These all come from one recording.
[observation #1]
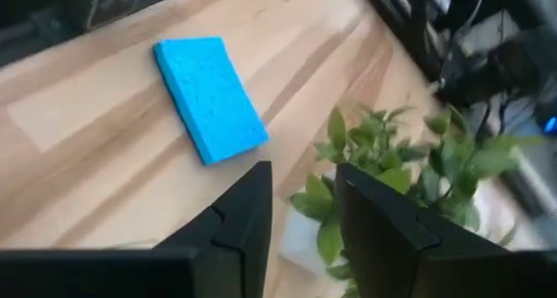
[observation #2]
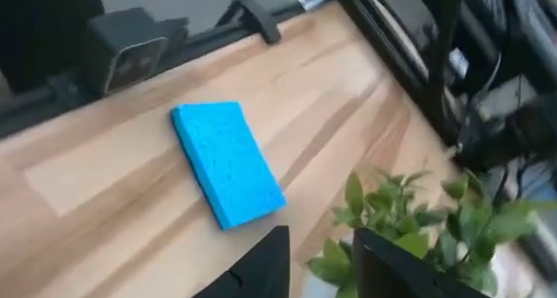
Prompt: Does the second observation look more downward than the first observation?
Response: No

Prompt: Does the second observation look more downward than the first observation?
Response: No

